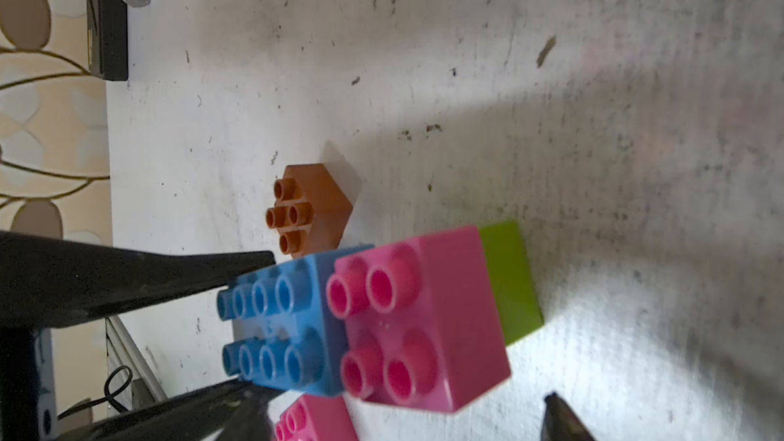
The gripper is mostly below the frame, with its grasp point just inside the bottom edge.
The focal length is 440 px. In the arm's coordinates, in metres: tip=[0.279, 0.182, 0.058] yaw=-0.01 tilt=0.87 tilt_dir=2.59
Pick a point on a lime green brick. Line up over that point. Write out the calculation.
Lime green brick: pixel (511, 282)
Where the gripper would land: (536, 349)
Gap right in the image ≈ -0.003 m
Gap up in the image ≈ 0.020 m
Image right, in the arm's axes = (cos(yaw), sin(yaw)) = (cos(-0.01), sin(-0.01)) = (1.000, -0.010)
Image up, in the arm's axes = (-sin(yaw), cos(yaw)) = (0.010, 1.000)
Move = gap right × image right + gap up × image up = -0.003 × (1.000, -0.010) + 0.020 × (0.010, 1.000) = (-0.003, 0.020) m
Goal = tip + move = (0.279, 0.182) + (-0.003, 0.020) = (0.276, 0.202) m
Length of the move = √((-0.003)² + 0.020²) = 0.02022 m
Lined up before the move (within 0.02 m)? 0.02022 ≥ 0.02, so no
